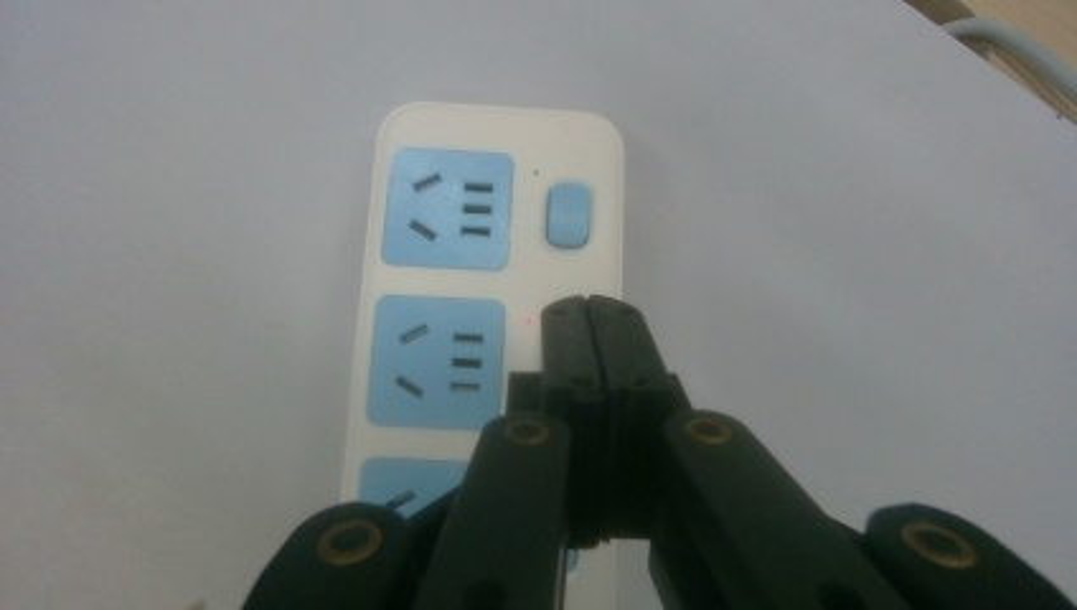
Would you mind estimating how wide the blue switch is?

Around 0.5 in across.

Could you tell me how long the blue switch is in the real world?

That's around 0.7 in.

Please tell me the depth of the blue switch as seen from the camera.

6.1 in or so.

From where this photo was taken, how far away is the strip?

About 5.9 in from the camera.

